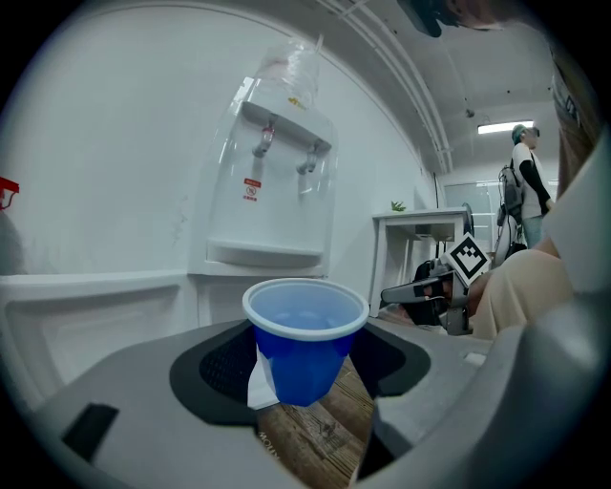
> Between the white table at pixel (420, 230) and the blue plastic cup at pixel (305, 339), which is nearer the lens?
the blue plastic cup
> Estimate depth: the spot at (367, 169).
96.7 cm
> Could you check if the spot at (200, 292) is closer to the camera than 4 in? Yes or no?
no
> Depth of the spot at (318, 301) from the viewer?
11.2 cm
